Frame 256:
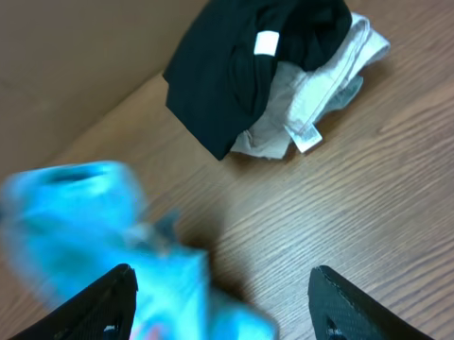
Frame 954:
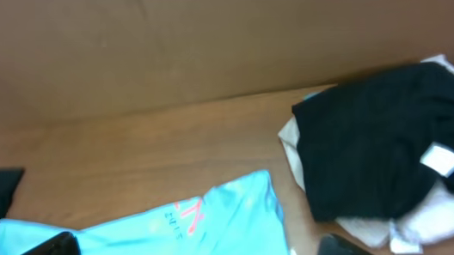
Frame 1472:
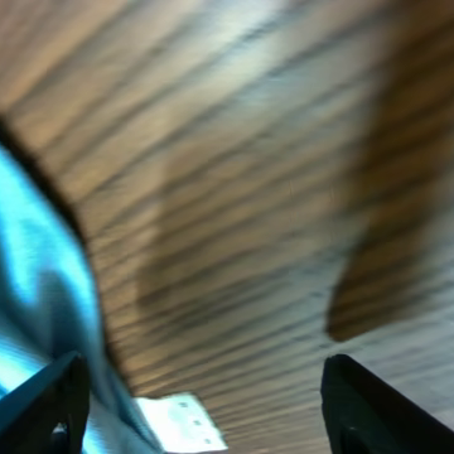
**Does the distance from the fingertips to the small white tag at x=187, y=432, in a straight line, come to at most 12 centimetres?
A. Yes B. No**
A

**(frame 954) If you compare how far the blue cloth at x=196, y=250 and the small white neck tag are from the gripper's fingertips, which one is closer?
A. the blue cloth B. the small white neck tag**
B

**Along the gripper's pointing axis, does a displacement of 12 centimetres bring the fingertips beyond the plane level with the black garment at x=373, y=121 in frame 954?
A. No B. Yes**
A

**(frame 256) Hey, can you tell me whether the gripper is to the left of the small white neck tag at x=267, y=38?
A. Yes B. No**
A

